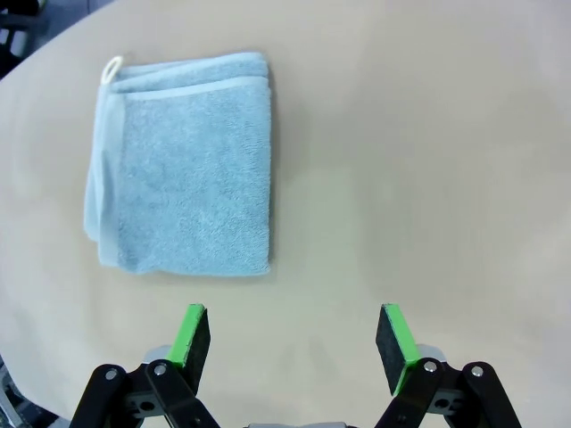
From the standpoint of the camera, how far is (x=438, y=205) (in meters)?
0.23

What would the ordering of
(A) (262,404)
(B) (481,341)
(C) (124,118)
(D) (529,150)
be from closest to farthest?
(D) (529,150), (B) (481,341), (C) (124,118), (A) (262,404)

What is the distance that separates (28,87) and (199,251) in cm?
33.4

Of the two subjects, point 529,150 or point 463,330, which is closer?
point 529,150

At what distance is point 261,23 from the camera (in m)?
0.23

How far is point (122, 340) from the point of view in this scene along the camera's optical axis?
0.34 metres

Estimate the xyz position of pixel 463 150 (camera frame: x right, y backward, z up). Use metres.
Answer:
(0.136, -0.221, 0.054)

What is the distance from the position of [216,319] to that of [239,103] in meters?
0.20

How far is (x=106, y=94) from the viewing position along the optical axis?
0.876 ft

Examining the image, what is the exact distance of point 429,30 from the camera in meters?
0.21

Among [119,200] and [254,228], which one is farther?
[119,200]

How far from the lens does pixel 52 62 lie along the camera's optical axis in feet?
0.94

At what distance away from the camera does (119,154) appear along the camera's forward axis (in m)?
0.28

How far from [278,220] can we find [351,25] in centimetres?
17.0

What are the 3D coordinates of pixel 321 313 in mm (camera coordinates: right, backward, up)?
(30, -272, -82)

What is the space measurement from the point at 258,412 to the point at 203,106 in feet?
1.04

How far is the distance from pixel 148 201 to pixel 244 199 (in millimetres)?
97

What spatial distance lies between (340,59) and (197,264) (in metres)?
0.20

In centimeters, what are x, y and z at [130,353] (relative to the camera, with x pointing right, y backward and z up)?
(-19.1, -33.9, -16.4)

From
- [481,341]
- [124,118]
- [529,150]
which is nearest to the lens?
[529,150]

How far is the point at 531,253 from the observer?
22.1cm

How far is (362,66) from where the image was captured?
0.23 meters

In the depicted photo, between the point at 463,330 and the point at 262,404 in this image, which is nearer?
the point at 463,330
